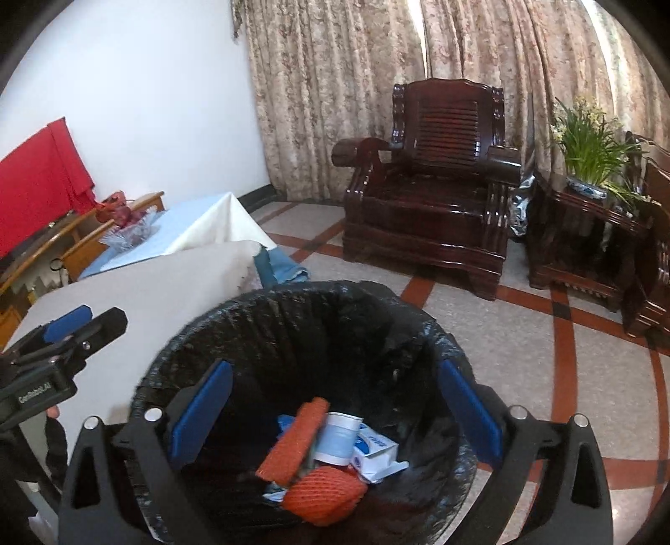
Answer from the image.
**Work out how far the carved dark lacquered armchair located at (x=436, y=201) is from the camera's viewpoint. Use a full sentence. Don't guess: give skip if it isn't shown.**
The range from the camera to the carved dark lacquered armchair located at (x=436, y=201) is 100.6 cm.

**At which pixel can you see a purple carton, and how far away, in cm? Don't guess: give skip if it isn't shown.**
skip

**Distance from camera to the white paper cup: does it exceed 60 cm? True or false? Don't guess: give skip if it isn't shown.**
false

